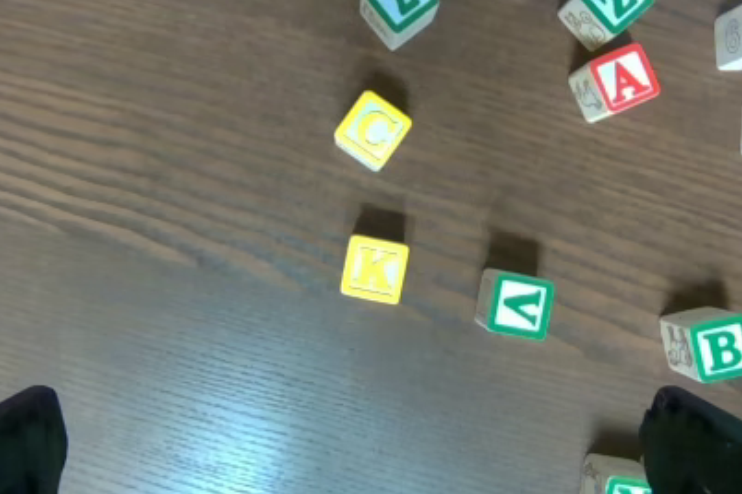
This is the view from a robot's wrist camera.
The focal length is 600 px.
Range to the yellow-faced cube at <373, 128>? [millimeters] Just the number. 304
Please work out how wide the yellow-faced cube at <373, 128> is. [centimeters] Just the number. 2.9
